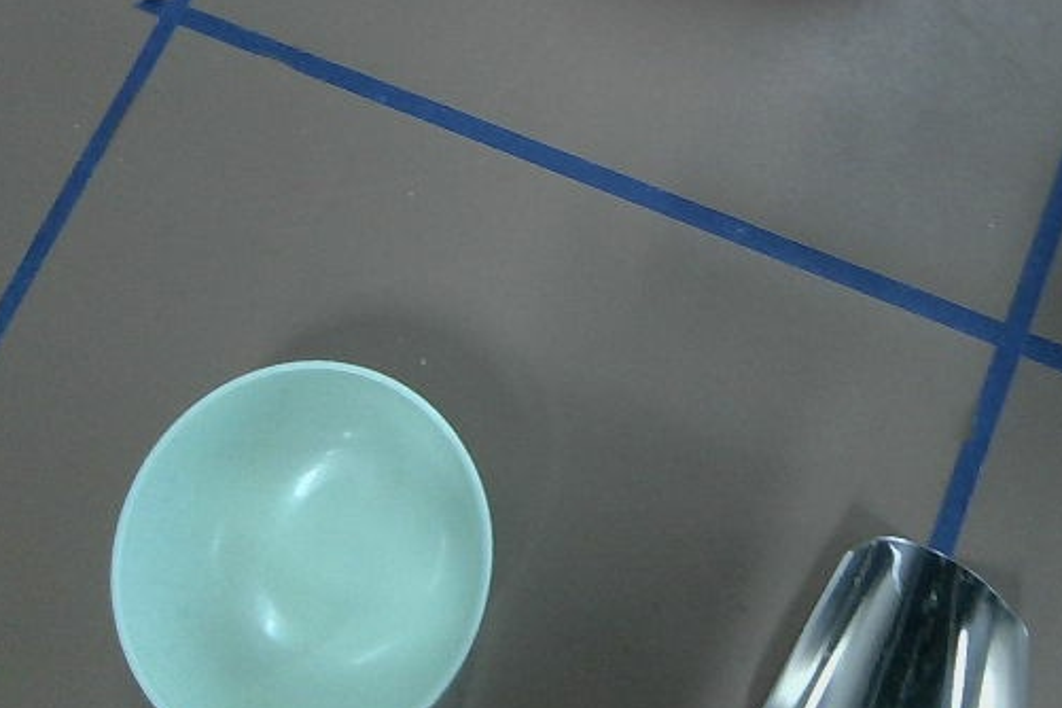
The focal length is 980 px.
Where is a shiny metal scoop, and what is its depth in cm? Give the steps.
Position in the image: (912, 651)
Edge pixels: (800, 638), (1027, 638)
Size in pixels = 1027 - 800 = 227 px
True size: about 8.6 cm
Depth = focal length * true size / size in pixels = 980 * 8.6 / 227 = 37.1 cm
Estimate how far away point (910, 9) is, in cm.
43.4
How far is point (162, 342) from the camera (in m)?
0.420
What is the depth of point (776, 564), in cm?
38.3
